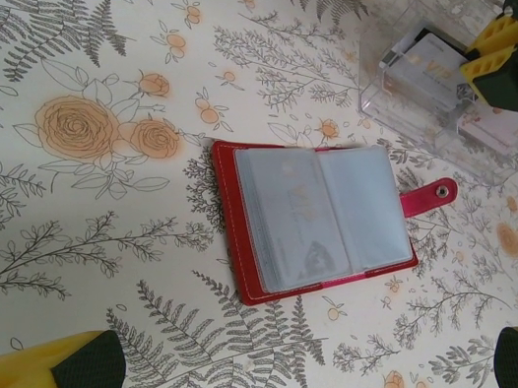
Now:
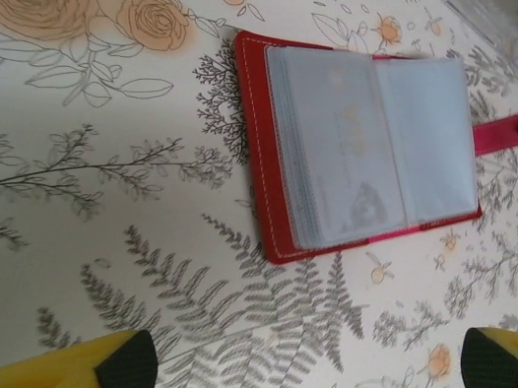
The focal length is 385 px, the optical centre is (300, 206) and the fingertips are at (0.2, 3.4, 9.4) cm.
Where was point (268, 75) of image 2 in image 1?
[236, 169]
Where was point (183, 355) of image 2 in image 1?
[180, 377]
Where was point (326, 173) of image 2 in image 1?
[284, 235]
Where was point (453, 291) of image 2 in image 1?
[401, 326]
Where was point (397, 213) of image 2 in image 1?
[343, 263]
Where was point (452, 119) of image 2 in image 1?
[382, 190]
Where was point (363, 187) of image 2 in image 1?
[314, 245]
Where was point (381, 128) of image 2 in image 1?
[325, 200]
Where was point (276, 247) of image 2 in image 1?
[248, 292]
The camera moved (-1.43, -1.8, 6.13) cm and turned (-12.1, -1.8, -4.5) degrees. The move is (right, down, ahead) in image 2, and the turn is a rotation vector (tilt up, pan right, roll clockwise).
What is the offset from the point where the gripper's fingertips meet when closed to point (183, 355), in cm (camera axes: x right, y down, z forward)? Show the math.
In image 1: (180, 377)
Lens distortion: small
Corrected for the turn = (180, 377) rotated by (12.1, 1.8, 4.5) degrees = (191, 277)
Disparity in y = 277 - 355 = -78 px
Pixels from centre = 277 - 206 = 71 px
Depth = (focal length * move down - pixels from centre * move ahead) / disparity = (385 * (-1.8) - 71 * 6.13) / (-78) = (-693 - 435.23) / (-78) = -1128.23 / (-78) = 14.5 cm
Right of the camera = (x - centre x) * depth / focal length = (183 - 300) * 14.5 / 385 = -4.4 cm
Down from the camera = (y - centre y) * depth / focal length = (355 - 206) * 14.5 / 385 = 5.6 cm
From the fingertips = (right, down, depth) - fingertips = (-4.4, 5.6, 14.5) - (0.2, 3.4, 9.4) = (-4.6, 2.2, 5.1) cm
Between the fingers? no
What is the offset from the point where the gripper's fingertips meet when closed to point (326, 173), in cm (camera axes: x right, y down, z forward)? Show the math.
In image 1: (284, 235)
Lens distortion: small
Corrected for the turn = (284, 235) rotated by (12.1, 1.8, 4.5) degrees = (297, 153)
Disparity in x = 297 - 326 = -29 px
Pixels from centre = 297 - 300 = -3 px
Depth = (focal length * move right - pixels from centre * move ahead) / disparity = (385 * (-1.43) - (-3) * 6.13) / (-29) = (-550.55 - (-18.39)) / (-29) = -532.16 / (-29) = 18.4 cm
Right of the camera = (x - centre x) * depth / focal length = (326 - 300) * 18.4 / 385 = 1.2 cm
Down from the camera = (y - centre y) * depth / focal length = (173 - 206) * 18.4 / 385 = -1.6 cm
From the fingertips = (right, down, depth) - fingertips = (1.2, -1.6, 18.4) - (0.2, 3.4, 9.4) = (1.0, -5.0, 9.0) cm
Between the fingers? no
